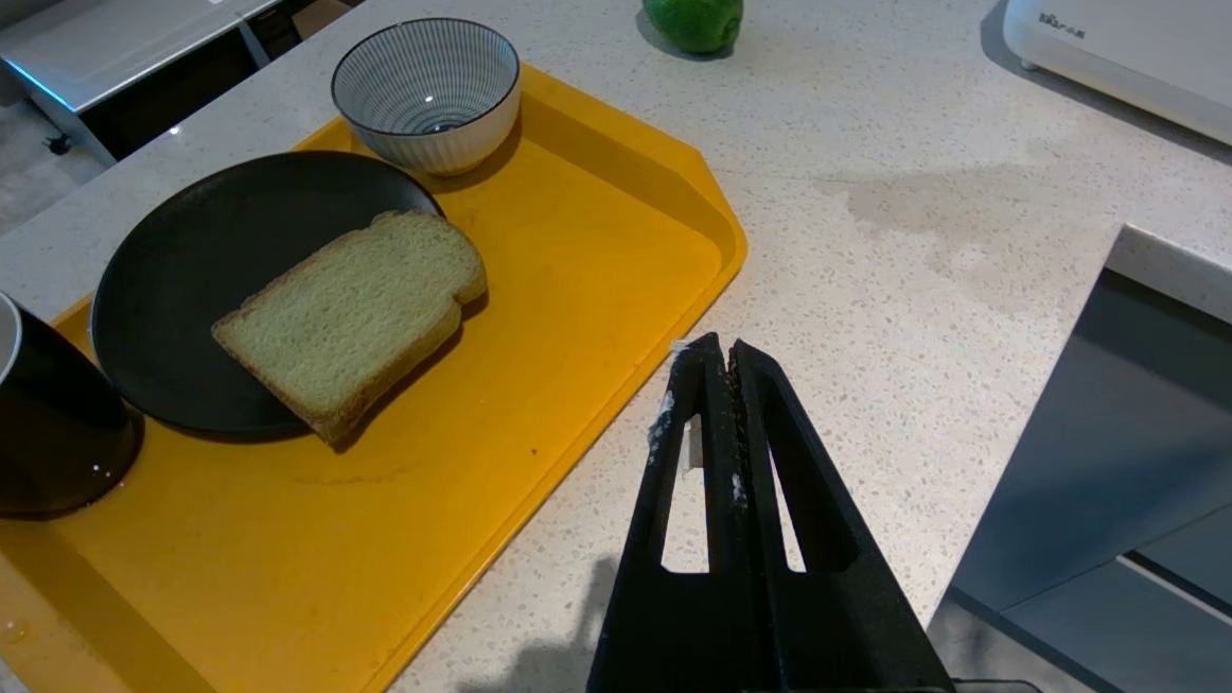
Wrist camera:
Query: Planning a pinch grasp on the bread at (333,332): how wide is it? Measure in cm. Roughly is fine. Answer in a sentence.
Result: Side to side, the width of the bread at (333,332) is about 13 centimeters.
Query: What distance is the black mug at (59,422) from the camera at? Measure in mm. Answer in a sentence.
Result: Relative to the camera, the black mug at (59,422) sits at a depth of 317 millimeters.
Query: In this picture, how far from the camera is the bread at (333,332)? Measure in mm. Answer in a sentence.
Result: The camera is separated from the bread at (333,332) by 366 millimeters.
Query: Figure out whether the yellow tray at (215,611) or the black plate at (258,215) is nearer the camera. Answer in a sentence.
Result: In the depth comparison of the black plate at (258,215) and the yellow tray at (215,611), the closer one is the yellow tray.
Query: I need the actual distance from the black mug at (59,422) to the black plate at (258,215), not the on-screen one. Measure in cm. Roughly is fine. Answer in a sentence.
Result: The actual distance between the black mug at (59,422) and the black plate at (258,215) is close to 17 centimeters.
